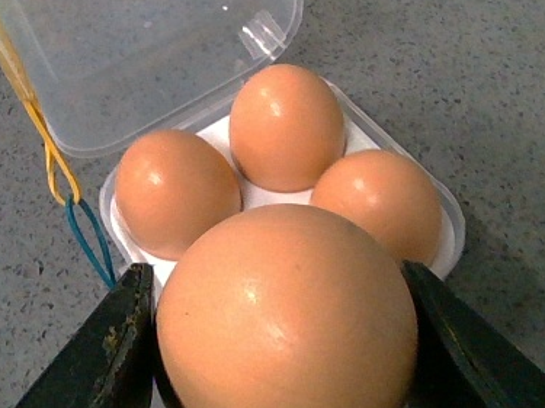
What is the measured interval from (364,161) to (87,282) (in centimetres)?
12.0

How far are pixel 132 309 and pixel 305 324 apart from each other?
0.082 feet

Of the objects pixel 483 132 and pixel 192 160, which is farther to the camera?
pixel 483 132

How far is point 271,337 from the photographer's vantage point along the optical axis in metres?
0.077

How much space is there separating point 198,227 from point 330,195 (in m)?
0.043

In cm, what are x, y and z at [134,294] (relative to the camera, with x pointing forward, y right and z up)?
(8.7, -2.1, -1.4)

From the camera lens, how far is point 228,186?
19.3cm

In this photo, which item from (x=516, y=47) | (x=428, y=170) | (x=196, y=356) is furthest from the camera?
(x=516, y=47)

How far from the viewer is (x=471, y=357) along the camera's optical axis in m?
0.079

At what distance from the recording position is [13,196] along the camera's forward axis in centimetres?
25.2

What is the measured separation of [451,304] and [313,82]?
12.5cm

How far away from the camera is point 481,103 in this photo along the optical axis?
26.3 centimetres

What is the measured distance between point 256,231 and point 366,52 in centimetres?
22.0

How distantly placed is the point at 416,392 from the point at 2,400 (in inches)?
6.66

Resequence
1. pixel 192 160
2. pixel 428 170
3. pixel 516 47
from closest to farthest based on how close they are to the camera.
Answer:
pixel 192 160
pixel 428 170
pixel 516 47

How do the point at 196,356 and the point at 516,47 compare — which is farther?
the point at 516,47

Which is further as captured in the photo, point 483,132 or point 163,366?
point 483,132

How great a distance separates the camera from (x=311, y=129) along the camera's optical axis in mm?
194

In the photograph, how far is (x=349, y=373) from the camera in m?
0.078

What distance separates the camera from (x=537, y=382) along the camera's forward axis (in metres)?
0.076

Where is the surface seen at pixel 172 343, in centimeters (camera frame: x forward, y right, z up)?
(8.4, -1.5, -2.0)

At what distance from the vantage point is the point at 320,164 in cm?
20.0

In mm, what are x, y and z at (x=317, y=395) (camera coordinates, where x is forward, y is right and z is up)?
(77, 6, -24)
